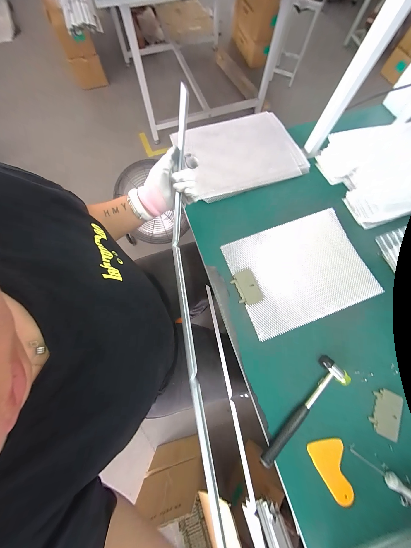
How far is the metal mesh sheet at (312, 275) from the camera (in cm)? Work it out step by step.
Edge pixels: (239, 295), (354, 248)
Real size: about 31.6 cm
Size in pixels = sqrt((354 - 239)^2 + (295 - 248)^2) = 124 px
Focal length: about 190 px
Depth = focal length * real size / size in pixels = 190 * 31.6 / 124 = 48.4 cm
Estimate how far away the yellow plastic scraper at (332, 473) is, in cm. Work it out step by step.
Edge pixels: (329, 438), (345, 508)
Real size: about 14.0 cm
Size in pixels = sqrt((345 - 329)^2 + (508 - 438)^2) = 72 px
Depth = focal length * real size / size in pixels = 190 * 14.0 / 72 = 36.9 cm
